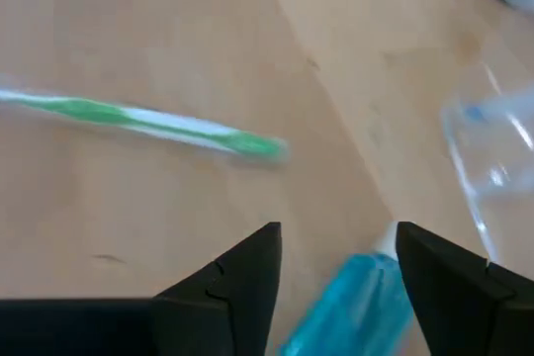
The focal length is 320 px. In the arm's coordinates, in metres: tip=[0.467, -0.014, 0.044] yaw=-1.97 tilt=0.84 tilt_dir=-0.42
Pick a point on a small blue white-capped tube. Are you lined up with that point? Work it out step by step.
Small blue white-capped tube: pixel (351, 291)
Spot straight below the gripper: (328, 263)
Gap right in the picture ≈ 0.009 m
Gap up in the picture ≈ -0.013 m
Picture right, in the arm's axes = (cos(yaw), sin(yaw)) = (cos(-1.97), sin(-1.97)) = (-0.389, -0.921)
Picture up, in the arm's axes = (-sin(yaw), cos(yaw)) = (0.921, -0.389)
Move = gap right × picture right + gap up × picture up = 0.009 × (-0.389, -0.921) + (-0.013) × (0.921, -0.389) = (-0.015, -0.003) m
New position = tip + move = (0.467, -0.014) + (-0.015, -0.003) = (0.452, -0.017) m
Length of the move = √((-0.015)² + (-0.003)²) = 0.015 m
Lined up (within 0.02 m)? 0.015 < 0.02, so yes
